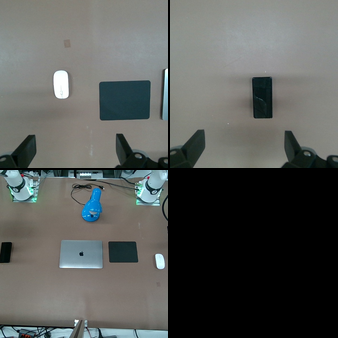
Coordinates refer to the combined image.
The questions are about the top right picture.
Query: From this vantage point, how far off is the phone at (262, 98) (mm)?
Result: 499 millimeters
Query: Please give distance of the spot at pixel (222, 22) from the phone at (262, 98). (in mm)
Result: 302 millimeters
Query: I need to know which is nearer the camera, the spot at pixel (254, 157) or the spot at pixel (222, 22).
Result: the spot at pixel (222, 22)
Query: Which one is more distant from the lens: the spot at pixel (318, 31) or the spot at pixel (223, 143)?
Result: the spot at pixel (223, 143)
Query: Tell me how far into the scene the spot at pixel (205, 83) sits, measured from the camera. (in mm)
Result: 508 millimeters
